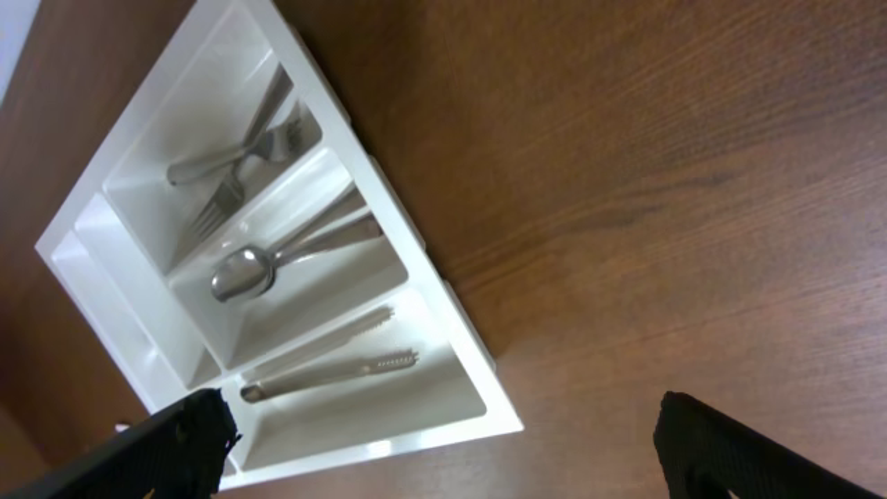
distance left right from fingers to the utensil located at (272, 387)? Answer in millimetres. Answer in JSON. Count left as positive.
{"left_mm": 170}
depth of the utensil located at (272, 387)
Answer in millimetres. Answer in JSON.
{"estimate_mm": 451}
